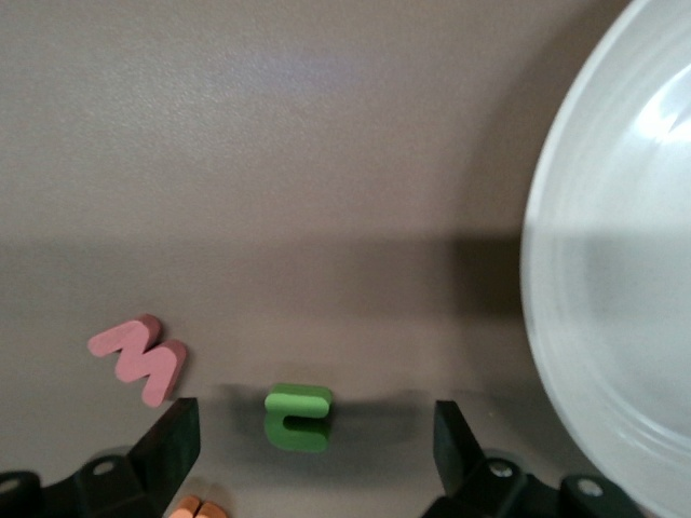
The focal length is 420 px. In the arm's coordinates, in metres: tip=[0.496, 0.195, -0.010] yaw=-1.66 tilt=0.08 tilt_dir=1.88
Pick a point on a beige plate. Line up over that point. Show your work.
Beige plate: at (615, 270)
Spot straight below the gripper: (320, 412)
Offset right in the image ≈ 0.102 m
Offset up in the image ≈ 0.058 m
Image right, in the arm's axes = (cos(yaw), sin(yaw)) = (cos(-1.66), sin(-1.66)) = (-0.089, -0.996)
Image up, in the arm's axes = (-sin(yaw), cos(yaw)) = (0.996, -0.089)
Move = offset right × image right + offset up × image up = 0.102 × (-0.089, -0.996) + 0.058 × (0.996, -0.089) = (0.049, -0.107) m
Target = tip + move = (0.496, 0.195) + (0.049, -0.107) = (0.545, 0.088) m
Length of the move = √(0.049² + (-0.107)²) = 0.118 m
Already lined up (within 0.02 m)? 0.118 ≥ 0.02, so no
